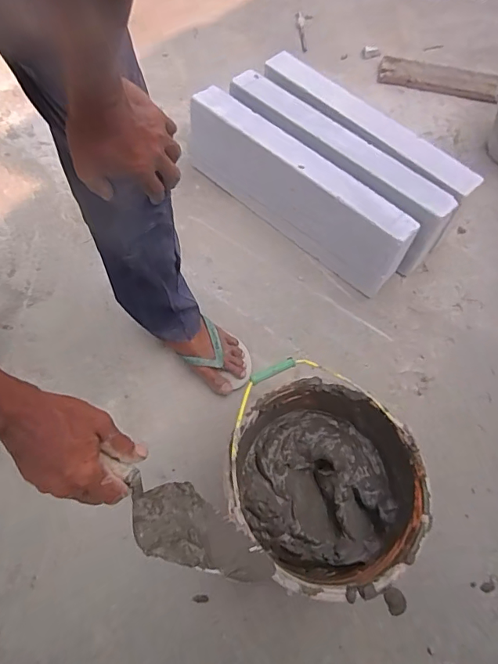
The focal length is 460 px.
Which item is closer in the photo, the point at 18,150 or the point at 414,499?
the point at 414,499

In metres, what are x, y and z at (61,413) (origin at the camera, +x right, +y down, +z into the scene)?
(-0.168, 0.073, 0.413)

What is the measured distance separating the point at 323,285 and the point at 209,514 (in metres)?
0.669

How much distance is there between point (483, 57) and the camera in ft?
4.754

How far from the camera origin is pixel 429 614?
74.9 centimetres

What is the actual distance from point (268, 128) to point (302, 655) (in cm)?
98.8

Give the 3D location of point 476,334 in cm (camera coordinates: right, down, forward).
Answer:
(49.5, 0.6, 100.5)

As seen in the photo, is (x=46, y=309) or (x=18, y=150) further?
(x=18, y=150)

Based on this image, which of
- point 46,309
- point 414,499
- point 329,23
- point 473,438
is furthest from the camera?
point 329,23

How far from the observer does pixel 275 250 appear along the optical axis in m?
1.099

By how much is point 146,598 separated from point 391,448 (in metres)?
0.459

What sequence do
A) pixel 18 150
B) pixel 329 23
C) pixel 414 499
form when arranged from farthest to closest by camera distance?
pixel 329 23, pixel 18 150, pixel 414 499

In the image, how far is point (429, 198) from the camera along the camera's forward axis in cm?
93.4

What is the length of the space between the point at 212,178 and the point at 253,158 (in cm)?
11.4

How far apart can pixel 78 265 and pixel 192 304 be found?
323 millimetres

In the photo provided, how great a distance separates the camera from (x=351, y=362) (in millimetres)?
965

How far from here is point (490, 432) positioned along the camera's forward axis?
89.3cm

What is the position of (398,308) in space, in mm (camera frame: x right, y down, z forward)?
(334, -53, 1029)

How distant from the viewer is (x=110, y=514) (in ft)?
2.561

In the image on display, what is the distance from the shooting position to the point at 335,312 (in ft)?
3.360

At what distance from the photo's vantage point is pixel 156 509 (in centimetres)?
47.9

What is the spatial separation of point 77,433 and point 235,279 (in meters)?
0.673

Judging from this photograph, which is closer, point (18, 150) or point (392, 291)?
point (392, 291)
